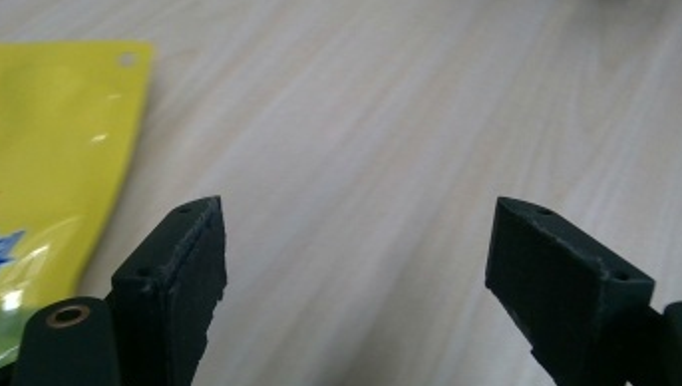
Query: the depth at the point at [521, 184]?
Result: Roughly 17 centimeters.
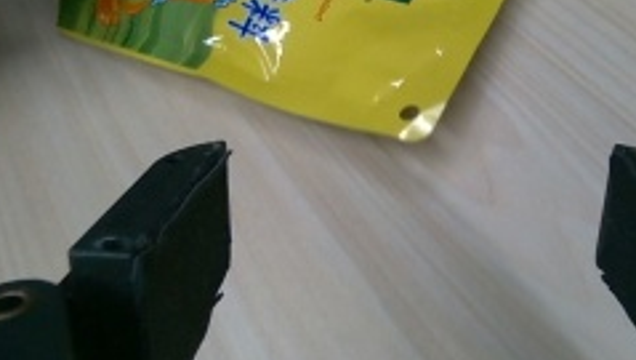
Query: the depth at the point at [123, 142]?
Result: Roughly 25 centimeters.
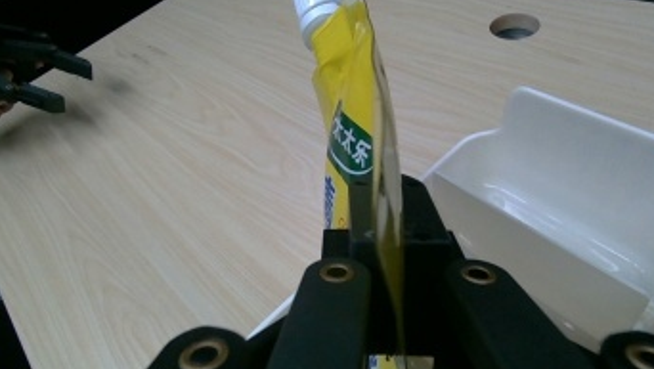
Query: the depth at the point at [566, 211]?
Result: Roughly 27 centimeters.
